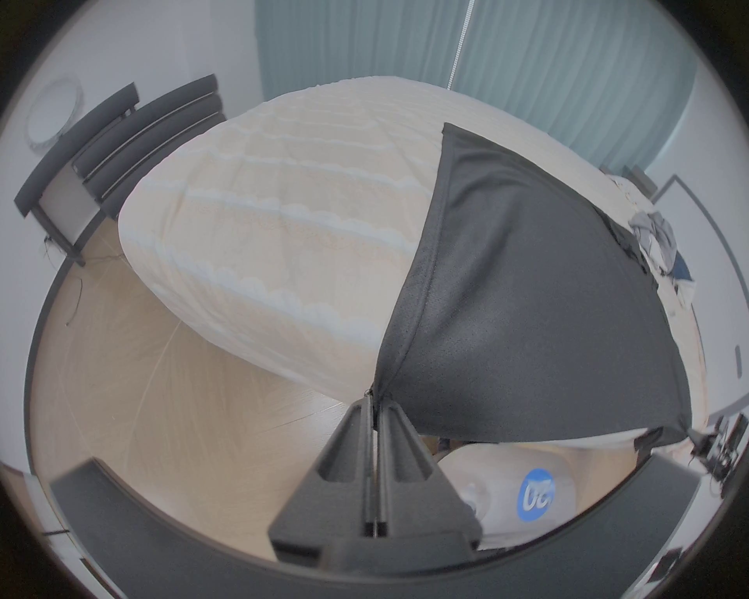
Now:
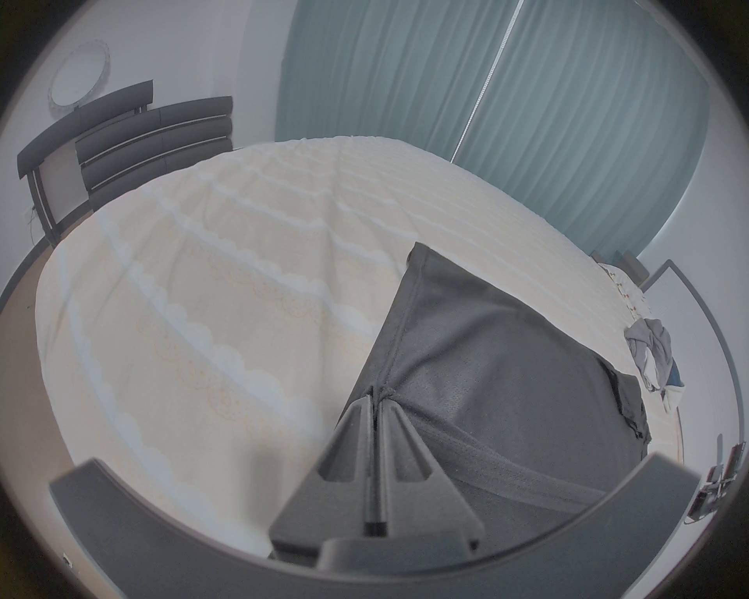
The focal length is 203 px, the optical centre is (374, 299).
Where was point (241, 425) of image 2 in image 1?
[377, 191]
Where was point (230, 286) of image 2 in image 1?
[337, 152]
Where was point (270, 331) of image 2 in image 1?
[374, 163]
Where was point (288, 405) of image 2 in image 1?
[399, 183]
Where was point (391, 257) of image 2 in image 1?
[425, 139]
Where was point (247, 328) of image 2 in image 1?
[360, 163]
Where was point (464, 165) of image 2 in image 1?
[461, 92]
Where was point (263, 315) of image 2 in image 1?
[367, 158]
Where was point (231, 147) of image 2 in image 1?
[225, 122]
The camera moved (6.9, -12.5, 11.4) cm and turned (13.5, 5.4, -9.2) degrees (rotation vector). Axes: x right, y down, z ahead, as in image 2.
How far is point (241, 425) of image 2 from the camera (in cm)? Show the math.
Match in image 1: (377, 191)
Lens distortion: too large to triangulate
Depth ≈ 8.5 cm
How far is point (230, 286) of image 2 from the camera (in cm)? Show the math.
Match in image 1: (337, 152)
Lens distortion: too large to triangulate
Depth ≈ 13.6 cm
